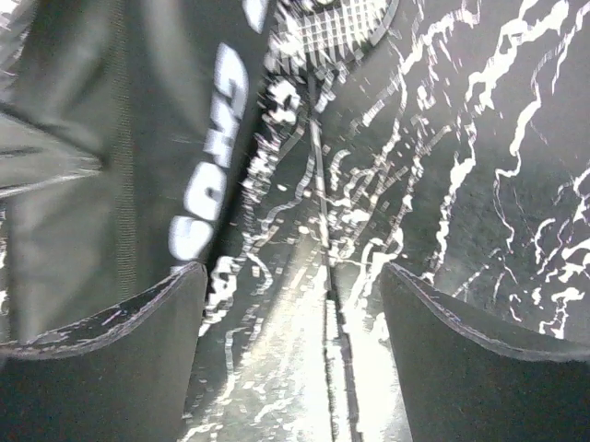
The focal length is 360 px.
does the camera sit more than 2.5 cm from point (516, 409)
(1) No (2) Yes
2
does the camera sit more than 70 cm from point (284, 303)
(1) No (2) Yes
1
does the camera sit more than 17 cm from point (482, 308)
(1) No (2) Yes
2
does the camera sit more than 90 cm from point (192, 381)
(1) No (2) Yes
1
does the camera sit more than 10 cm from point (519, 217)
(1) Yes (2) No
1
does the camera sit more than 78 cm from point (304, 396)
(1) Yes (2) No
2
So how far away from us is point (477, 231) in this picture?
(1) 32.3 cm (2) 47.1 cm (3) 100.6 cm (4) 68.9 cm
1
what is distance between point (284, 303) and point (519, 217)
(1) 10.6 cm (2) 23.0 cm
2
